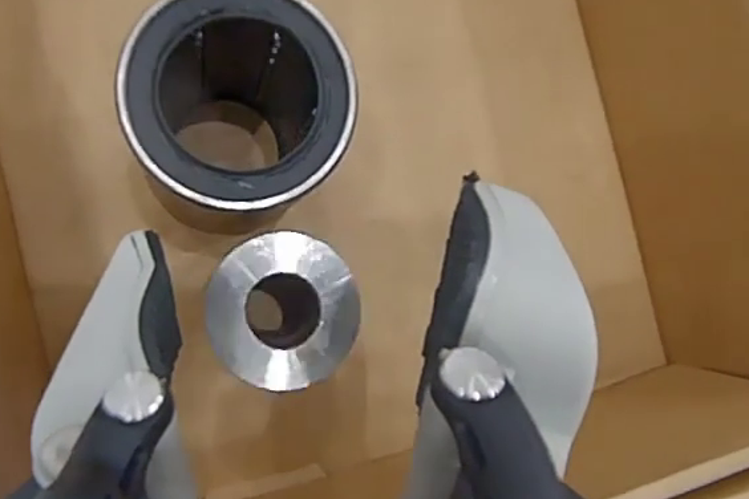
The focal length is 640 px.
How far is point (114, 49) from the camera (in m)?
0.197
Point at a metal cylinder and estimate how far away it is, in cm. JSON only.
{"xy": [234, 86], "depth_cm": 18.0}
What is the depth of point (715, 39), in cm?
17.7
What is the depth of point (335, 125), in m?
0.137
